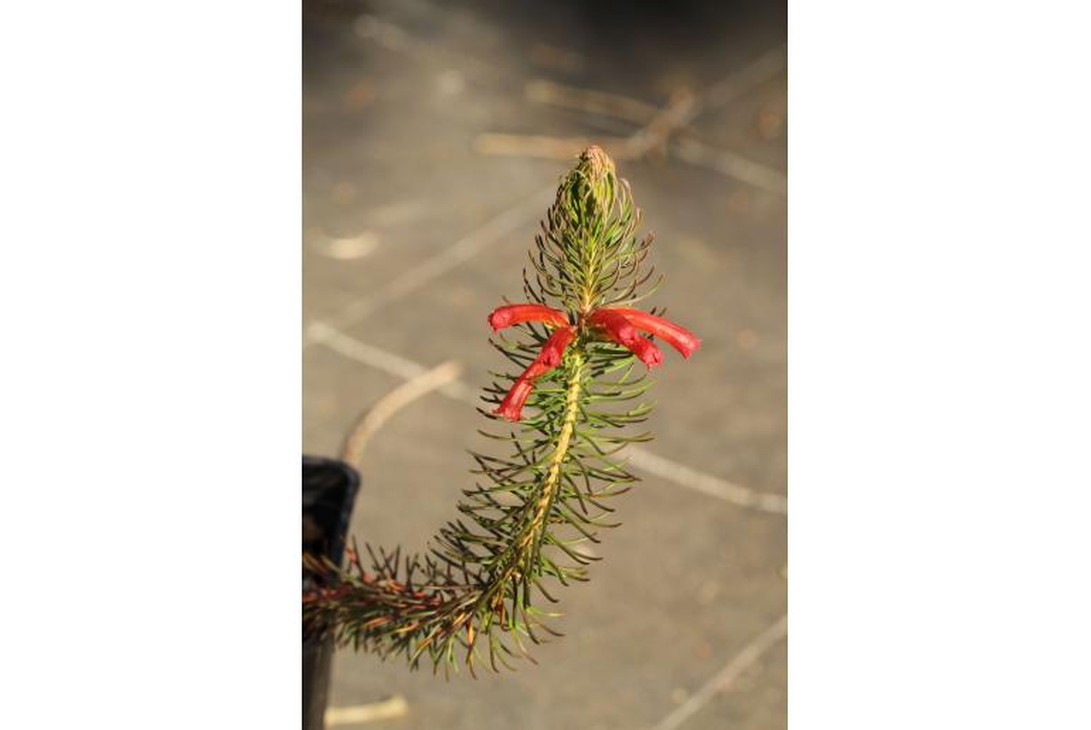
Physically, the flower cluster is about 4.1 cm in length.
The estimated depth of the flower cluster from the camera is 41.2 cm.
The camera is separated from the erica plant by 42.6 cm.
